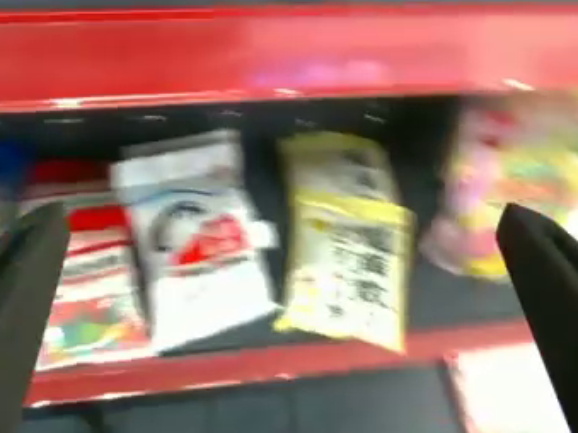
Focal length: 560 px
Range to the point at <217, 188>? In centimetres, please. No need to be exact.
65 cm.
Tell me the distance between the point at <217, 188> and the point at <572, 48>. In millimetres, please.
422 mm.
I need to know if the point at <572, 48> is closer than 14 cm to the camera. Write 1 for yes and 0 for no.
0
